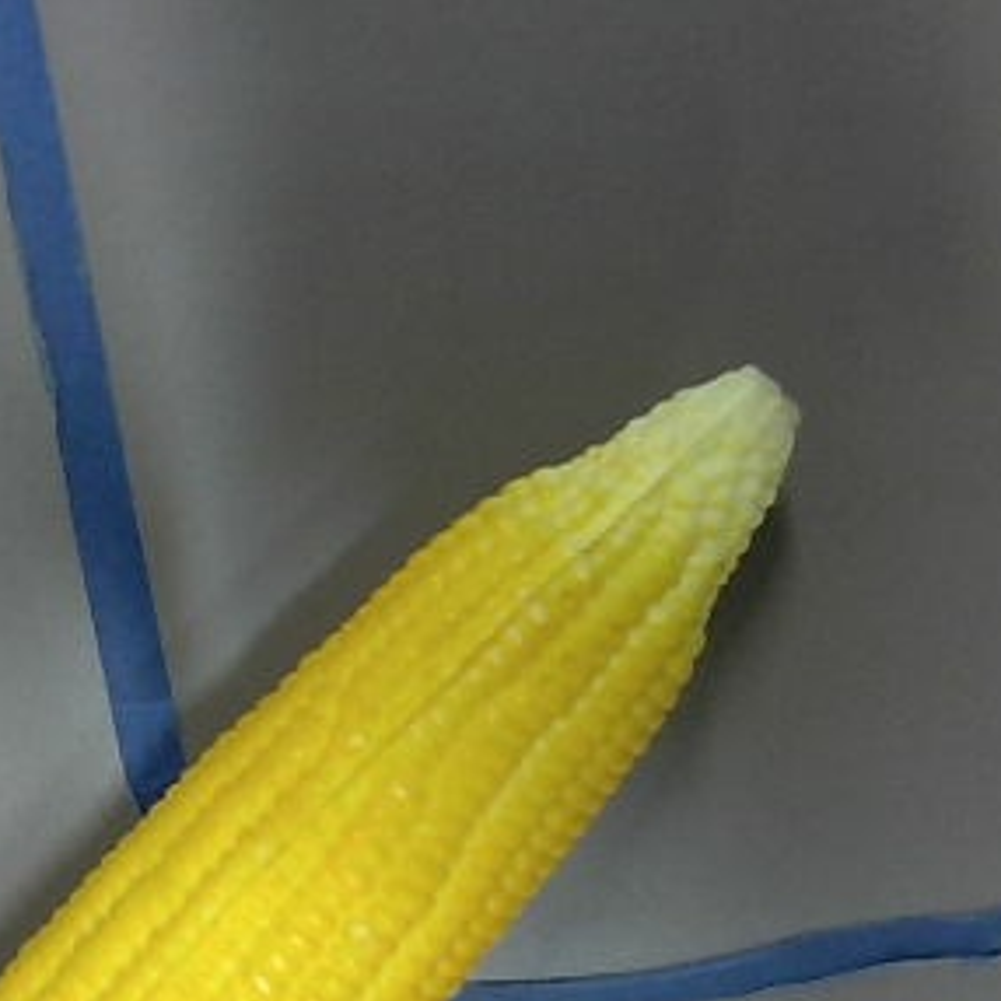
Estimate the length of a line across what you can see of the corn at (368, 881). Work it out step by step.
True size ≈ 4.8 cm
Edges: (217, 745), (469, 972)
Size in the image = √((469 − 217)² + (972 − 745)²) = 339 px
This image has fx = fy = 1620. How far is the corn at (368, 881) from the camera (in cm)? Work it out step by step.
Distance = focal length × true size ÷ size in the image = 1620 × 4.8 ÷ 339 = 22.9 cm
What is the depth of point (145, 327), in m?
0.248
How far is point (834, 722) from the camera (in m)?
0.262
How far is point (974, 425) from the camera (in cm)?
25.3
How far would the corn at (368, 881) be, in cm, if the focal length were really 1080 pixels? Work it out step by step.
Distance = focal length × true size ÷ size in the image = 1080 × 4.8 ÷ 339 = 15.3 cm
